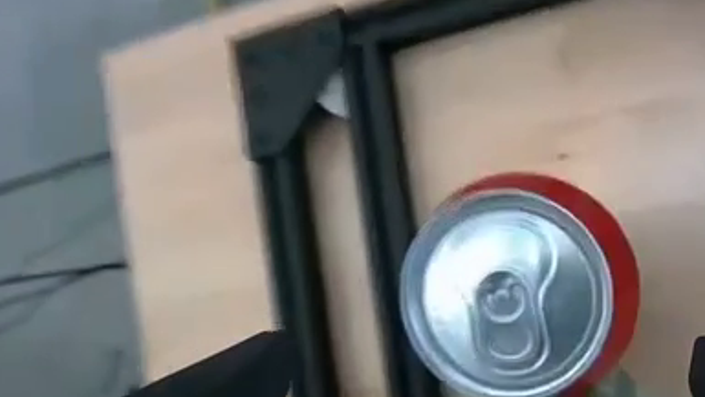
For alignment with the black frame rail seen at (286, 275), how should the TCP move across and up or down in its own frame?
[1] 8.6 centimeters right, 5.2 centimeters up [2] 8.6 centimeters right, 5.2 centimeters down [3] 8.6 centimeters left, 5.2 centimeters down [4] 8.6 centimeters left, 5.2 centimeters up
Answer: [3] 8.6 centimeters left, 5.2 centimeters down
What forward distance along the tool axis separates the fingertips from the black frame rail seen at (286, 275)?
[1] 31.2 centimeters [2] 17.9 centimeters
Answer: [2] 17.9 centimeters
